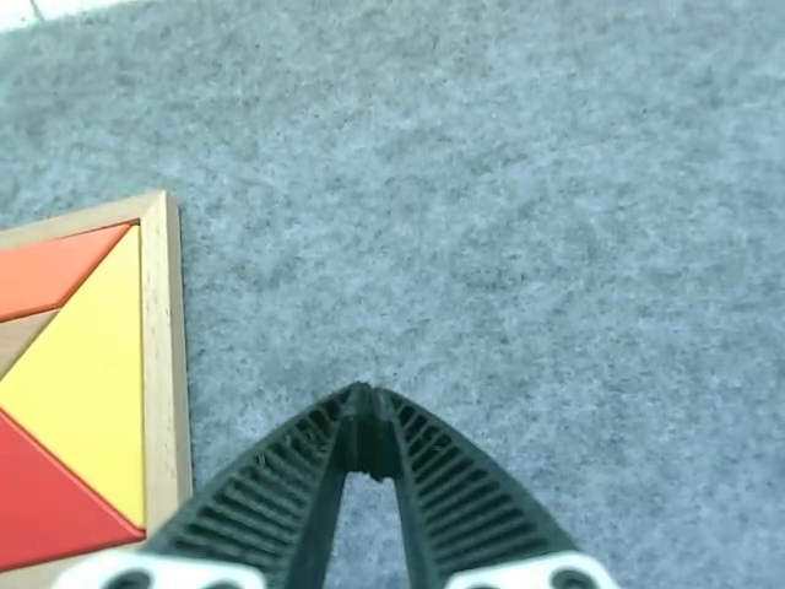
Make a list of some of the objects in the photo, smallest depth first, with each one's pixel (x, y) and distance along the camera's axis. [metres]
1. red triangle block: [47, 513]; 0.149 m
2. wooden tangram puzzle: [95, 452]; 0.154 m
3. yellow triangle block: [76, 389]; 0.162 m
4. red triangle block: [38, 276]; 0.178 m

